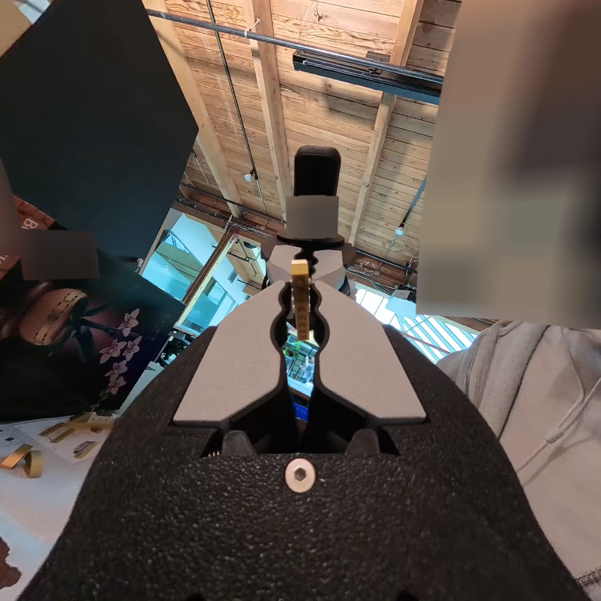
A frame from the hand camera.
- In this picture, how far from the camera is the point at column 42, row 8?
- Around 9.9 feet.
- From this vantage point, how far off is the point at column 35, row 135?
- Around 1.0 feet.
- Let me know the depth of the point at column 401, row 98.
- Around 7.6 feet.
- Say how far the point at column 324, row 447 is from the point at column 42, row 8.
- Around 18.2 feet.
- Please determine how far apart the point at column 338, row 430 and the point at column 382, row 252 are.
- Around 15.7 feet.
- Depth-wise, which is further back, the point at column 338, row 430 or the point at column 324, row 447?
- The point at column 324, row 447.
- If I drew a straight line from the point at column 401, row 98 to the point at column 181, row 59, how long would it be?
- Around 8.3 feet.
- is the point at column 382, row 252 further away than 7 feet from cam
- Yes.
